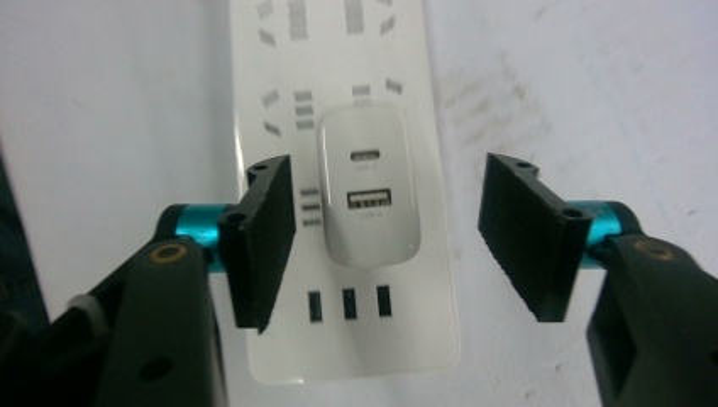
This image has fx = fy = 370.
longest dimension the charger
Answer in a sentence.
I'd say 7 cm.

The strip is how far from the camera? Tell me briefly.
About 15 cm from the camera.

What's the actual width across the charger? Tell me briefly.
Just about 4 cm.

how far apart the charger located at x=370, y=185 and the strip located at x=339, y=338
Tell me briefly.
6 cm or so.

